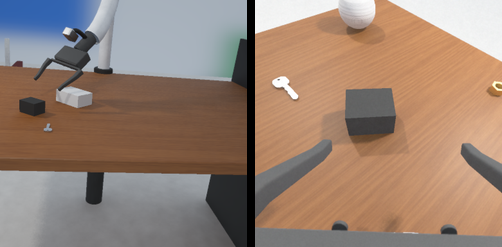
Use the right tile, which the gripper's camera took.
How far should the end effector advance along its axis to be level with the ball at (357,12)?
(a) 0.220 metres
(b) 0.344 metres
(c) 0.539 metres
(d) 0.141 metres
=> a
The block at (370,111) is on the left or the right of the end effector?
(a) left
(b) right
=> a
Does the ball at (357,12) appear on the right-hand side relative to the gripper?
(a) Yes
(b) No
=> b
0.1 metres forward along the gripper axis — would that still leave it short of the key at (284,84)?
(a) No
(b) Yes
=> b
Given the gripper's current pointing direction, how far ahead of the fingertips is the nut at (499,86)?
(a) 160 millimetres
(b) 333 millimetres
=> a
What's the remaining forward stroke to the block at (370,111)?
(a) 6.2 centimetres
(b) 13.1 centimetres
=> a
